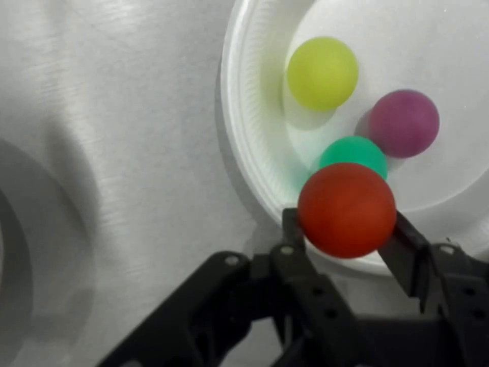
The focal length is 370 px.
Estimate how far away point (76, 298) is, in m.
0.241
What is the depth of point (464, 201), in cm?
24.0
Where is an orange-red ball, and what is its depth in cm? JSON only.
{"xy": [346, 202], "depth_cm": 14.0}
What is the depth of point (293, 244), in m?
0.130
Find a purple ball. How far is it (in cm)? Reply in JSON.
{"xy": [405, 121], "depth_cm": 19.8}
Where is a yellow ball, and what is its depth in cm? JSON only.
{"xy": [323, 69], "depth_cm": 19.5}
